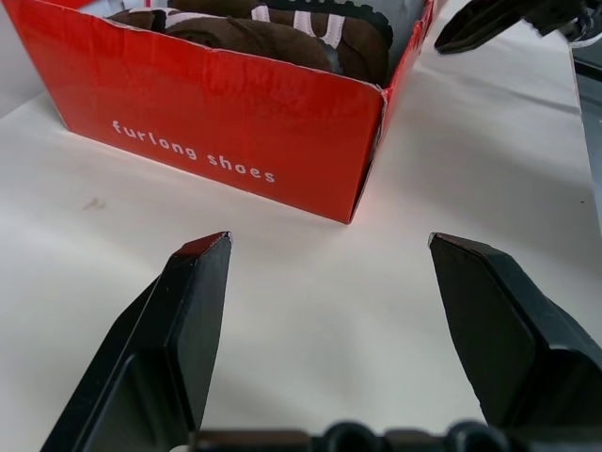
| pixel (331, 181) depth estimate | 18.4 cm. |
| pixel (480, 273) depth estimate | 7.6 cm. |
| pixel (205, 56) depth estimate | 15.6 cm. |
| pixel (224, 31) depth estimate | 20.0 cm. |
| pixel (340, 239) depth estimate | 19.6 cm. |
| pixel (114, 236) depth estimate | 18.3 cm. |
